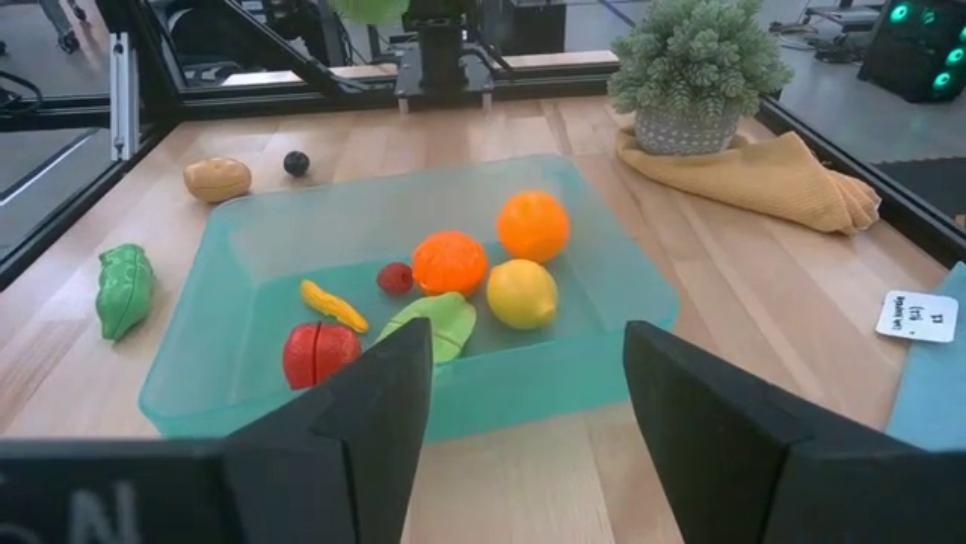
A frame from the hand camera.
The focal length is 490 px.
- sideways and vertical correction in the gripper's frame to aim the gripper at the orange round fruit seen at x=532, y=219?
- Move the gripper 2.4 cm to the right and 3.3 cm down.
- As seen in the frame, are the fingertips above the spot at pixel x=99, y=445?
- Yes.
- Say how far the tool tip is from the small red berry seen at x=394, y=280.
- About 24.5 cm straight-line.
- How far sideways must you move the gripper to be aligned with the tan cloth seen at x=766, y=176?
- Roughly 23.3 cm to the right.
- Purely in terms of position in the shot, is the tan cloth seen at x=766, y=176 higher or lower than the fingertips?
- In the shot, the tan cloth seen at x=766, y=176 appears higher than the fingertips.
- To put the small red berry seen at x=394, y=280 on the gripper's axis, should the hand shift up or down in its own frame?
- In the gripper frame, pointing straight at the small red berry seen at x=394, y=280 requires the gripper to move down.
